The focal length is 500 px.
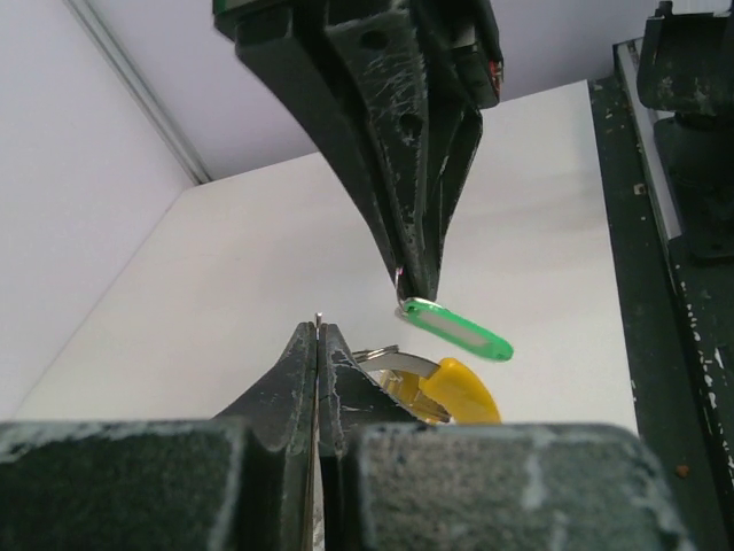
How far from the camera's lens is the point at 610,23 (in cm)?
64.9

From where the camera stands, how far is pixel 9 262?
621 millimetres

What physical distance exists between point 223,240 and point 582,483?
72.4cm

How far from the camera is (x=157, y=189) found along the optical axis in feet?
2.85

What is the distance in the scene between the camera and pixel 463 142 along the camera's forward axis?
20.9cm

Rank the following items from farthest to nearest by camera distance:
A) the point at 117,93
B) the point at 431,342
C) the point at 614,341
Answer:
the point at 117,93 → the point at 431,342 → the point at 614,341

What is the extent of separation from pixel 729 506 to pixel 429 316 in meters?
0.21

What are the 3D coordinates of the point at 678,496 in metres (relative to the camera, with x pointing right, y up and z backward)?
(0.174, -0.124, -0.290)

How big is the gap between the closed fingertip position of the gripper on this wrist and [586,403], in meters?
0.26

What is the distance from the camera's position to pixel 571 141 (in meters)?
0.56

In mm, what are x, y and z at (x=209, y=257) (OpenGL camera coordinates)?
(-229, 26, -699)

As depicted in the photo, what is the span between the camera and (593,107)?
0.60 metres

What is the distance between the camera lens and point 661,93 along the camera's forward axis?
37.6 cm

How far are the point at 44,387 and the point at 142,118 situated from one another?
1.617 ft

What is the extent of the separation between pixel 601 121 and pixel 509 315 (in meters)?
0.29

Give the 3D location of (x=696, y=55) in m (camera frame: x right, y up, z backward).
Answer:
(0.219, 0.147, -0.348)

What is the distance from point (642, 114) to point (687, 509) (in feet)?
1.34

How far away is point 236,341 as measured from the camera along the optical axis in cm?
53.4

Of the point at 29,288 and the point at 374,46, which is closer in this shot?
the point at 374,46

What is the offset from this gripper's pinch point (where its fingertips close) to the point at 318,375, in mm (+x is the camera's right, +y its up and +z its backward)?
(5, -3, 44)

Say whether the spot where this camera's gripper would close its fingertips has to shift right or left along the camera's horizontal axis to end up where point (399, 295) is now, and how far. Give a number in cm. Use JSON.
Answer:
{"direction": "right", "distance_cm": 2.8}

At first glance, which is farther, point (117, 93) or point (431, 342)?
point (117, 93)

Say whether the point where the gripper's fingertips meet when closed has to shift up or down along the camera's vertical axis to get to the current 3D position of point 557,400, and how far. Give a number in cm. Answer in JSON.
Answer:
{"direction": "down", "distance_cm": 6.8}

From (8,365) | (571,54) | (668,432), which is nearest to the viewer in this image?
(668,432)

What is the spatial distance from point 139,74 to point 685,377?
2.924 ft

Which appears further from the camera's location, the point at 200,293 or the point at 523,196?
the point at 200,293

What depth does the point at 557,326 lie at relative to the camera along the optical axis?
0.40 m
